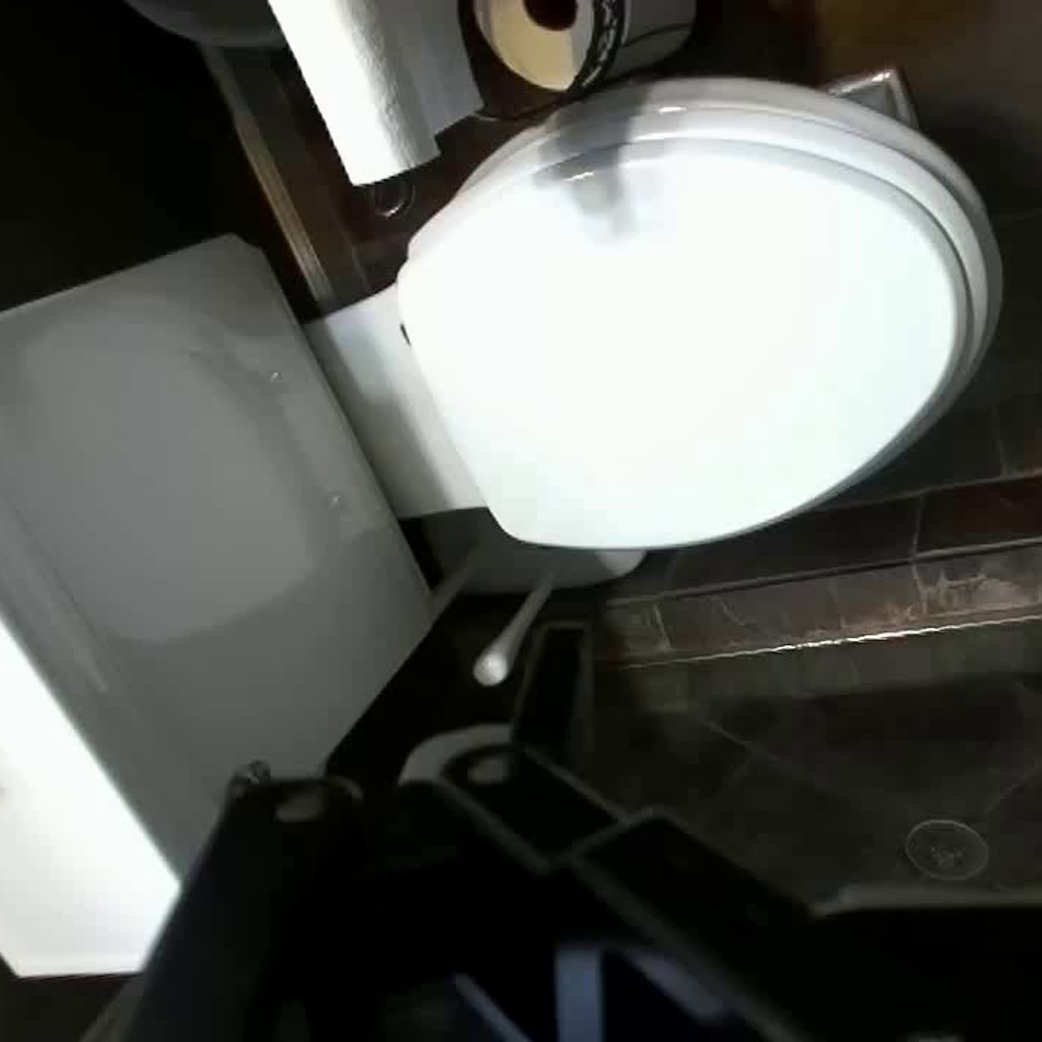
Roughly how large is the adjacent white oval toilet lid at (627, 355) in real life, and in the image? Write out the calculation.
Physical span: about 44.7 cm
Endpoints: (444, 419), (948, 243)
Apparent span = sqrt((948 - 444)^2 + (419 - 243)^2) = 534 px
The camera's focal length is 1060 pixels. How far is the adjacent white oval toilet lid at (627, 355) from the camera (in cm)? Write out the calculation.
Depth = focal length * physical span / apparent span = 1060 * 44.7 / 534 = 88.7 cm
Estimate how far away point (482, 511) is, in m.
1.077
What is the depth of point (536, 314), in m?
0.857
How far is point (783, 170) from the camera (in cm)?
75.8
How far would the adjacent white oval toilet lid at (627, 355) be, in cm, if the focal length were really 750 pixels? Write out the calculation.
Depth = focal length * physical span / apparent span = 750 * 44.7 / 534 = 62.8 cm
